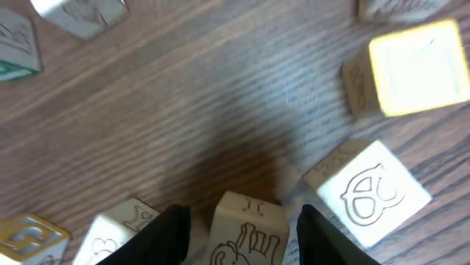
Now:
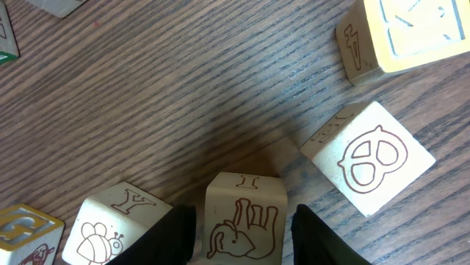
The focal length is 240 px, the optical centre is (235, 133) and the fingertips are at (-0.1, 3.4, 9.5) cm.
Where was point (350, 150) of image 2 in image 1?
[353, 184]
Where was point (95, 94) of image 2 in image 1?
[111, 112]
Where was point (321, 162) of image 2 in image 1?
[325, 194]
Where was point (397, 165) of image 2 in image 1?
[396, 201]
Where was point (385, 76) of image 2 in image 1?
[386, 117]
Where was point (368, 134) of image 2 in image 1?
[369, 170]
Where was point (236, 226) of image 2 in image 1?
[238, 249]
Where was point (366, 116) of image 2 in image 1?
[368, 154]
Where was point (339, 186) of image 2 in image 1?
[341, 218]
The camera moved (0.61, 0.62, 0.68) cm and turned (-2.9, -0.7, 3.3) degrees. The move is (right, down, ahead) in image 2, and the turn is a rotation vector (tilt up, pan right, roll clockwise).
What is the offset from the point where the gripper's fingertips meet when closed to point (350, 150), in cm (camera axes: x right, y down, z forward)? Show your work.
Match in image 1: (353, 184)
Lens distortion: small
Without the rotation = (353, 184) rotated by (2.9, 0.7, -3.3) degrees = (358, 165)
Parallax in y = 165 - 150 = 15 px
Pixels from centre = 165 - 133 = 32 px
Depth = (focal length × move down - pixels from centre × move ahead) / parallax = (240 × 0.62 - 32 × 0.68) / 15 = (148.8 - 21.76) / 15 = 127.04 / 15 = 8.5 cm
Right of the camera = (x - centre x) × depth / focal length = (350 - 235) × 8.5 / 240 = 4.1 cm
Down from the camera = (y - centre y) × depth / focal length = (150 - 133) × 8.5 / 240 = 0.6 cm
From the fingertips = (right, down, depth) - fingertips = (4.1, 0.6, 8.5) - (-0.1, 3.4, 9.5) = (4.2, -2.8, -1.0) cm
Would closing now pinch that exact spot? no
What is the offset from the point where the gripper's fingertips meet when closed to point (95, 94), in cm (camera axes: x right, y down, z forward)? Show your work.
Match in image 1: (111, 112)
Lens distortion: small
Without the rotation = (111, 112) rotated by (2.9, 0.7, -3.3) degrees = (113, 107)
Parallax in x = 113 - 95 = 18 px
Pixels from centre = 113 - 235 = -122 px
Depth = (focal length × move right - pixels from centre × move ahead) / parallax = (240 × 0.61 - (-122) × 0.68) / 18 = (146.4 - (-82.96)) / 18 = 229.36 / 18 = 12.7 cm
Right of the camera = (x - centre x) × depth / focal length = (95 - 235) × 12.7 / 240 = -7.4 cm
Down from the camera = (y - centre y) × depth / focal length = (94 - 133) × 12.7 / 240 = -2.1 cm
From the fingertips = (right, down, depth) - fingertips = (-7.4, -2.1, 12.7) - (-0.1, 3.4, 9.5) = (-7.3, -5.5, 3.2) cm
Would closing now pinch that exact spot? no
